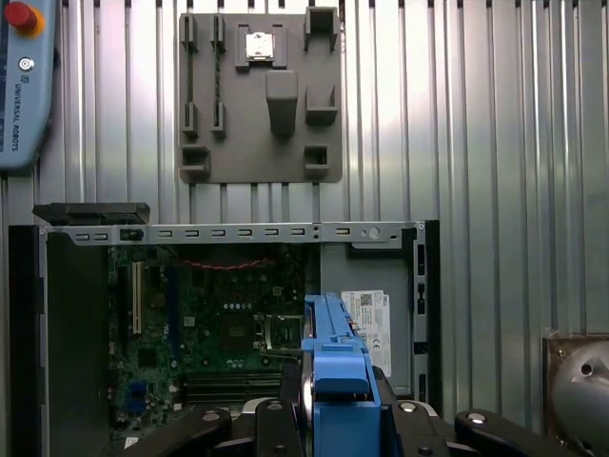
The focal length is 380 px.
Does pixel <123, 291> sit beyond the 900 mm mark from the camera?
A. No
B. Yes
A. No

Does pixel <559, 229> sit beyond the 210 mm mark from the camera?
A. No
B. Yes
B. Yes

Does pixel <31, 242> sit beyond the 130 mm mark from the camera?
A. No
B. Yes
B. Yes

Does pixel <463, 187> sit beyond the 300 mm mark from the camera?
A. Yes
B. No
A. Yes

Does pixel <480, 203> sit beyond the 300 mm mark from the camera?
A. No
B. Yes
B. Yes

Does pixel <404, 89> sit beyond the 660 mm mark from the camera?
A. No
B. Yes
A. No

